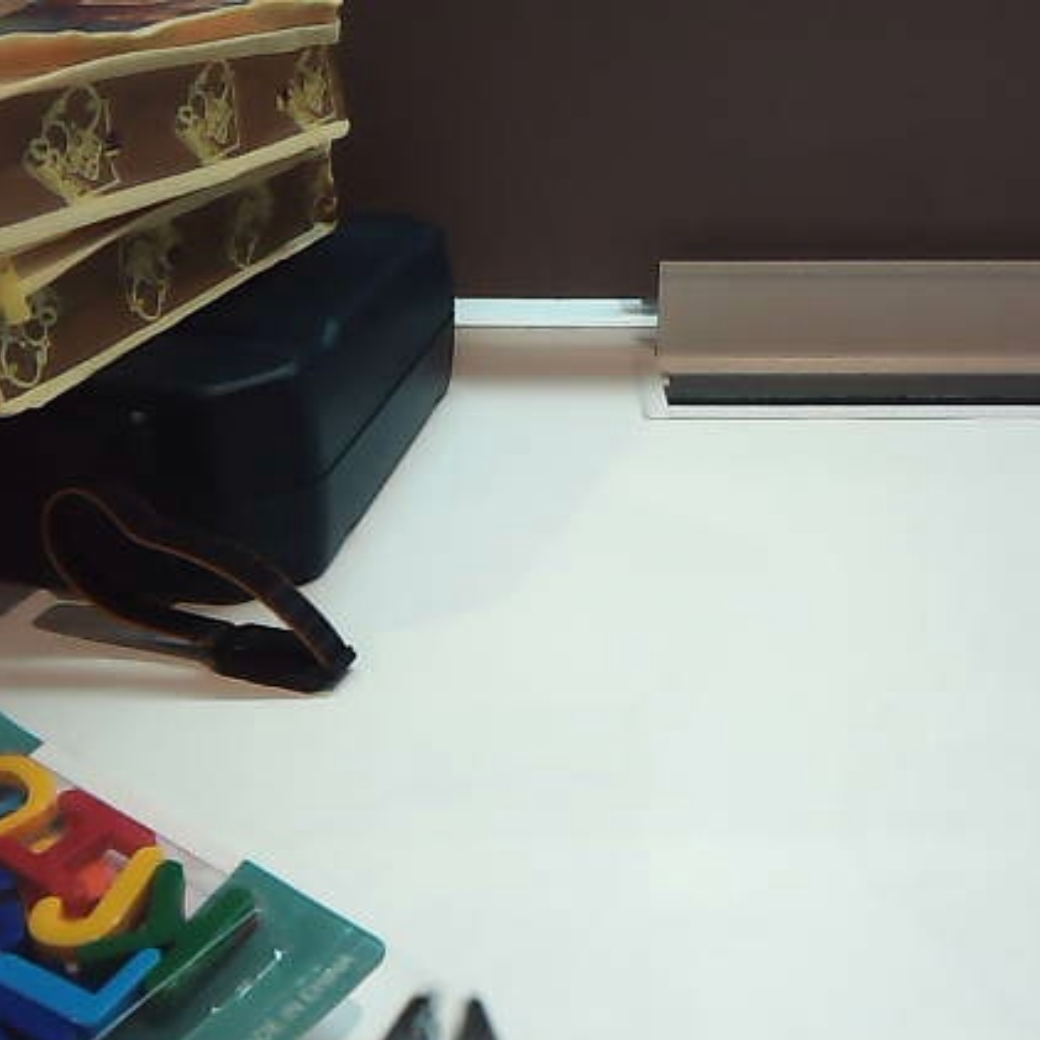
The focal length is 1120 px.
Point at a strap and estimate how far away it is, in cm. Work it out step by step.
Position in the image: (100, 529)
Endpoints: (44, 506), (345, 672)
Apparent size = sqrt((345 - 44)**2 + (672 - 506)**2) = 344 px
Physical size ~ 12.0 cm
Distance = focal length * physical size / apparent size = 1120 * 12.0 / 344 = 39.1 cm
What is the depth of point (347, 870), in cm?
31.6
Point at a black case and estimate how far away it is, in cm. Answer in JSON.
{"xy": [260, 421], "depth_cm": 40.5}
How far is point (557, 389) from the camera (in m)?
0.638
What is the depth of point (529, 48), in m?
0.641
